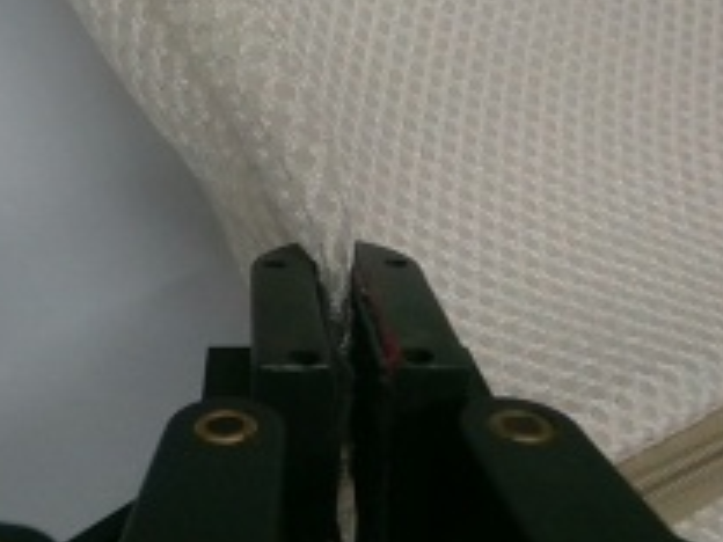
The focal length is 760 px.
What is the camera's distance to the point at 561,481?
66 mm

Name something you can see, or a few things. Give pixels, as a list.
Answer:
- mesh bag [630,109]

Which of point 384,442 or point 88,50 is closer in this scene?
point 384,442

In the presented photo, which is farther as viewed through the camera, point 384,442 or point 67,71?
point 67,71

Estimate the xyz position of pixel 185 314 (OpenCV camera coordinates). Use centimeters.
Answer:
(-3.4, 0.8, 14.4)

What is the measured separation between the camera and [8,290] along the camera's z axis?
0.133 metres

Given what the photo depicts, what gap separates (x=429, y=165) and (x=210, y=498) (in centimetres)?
11.3

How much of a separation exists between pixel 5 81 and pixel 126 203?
0.113 ft

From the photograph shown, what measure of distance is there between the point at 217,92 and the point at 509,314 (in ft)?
0.240

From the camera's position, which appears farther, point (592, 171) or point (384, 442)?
point (592, 171)

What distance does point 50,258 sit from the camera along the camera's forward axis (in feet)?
0.451

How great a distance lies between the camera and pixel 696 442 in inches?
6.18

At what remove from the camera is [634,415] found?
15.0 cm

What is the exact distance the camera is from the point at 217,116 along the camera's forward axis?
0.115 m

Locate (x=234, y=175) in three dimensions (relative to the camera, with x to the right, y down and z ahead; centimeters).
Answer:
(-2.0, -1.5, 11.6)

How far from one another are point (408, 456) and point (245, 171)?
2.16 inches

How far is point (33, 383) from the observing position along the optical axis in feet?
0.430

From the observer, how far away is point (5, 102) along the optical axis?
14.1cm
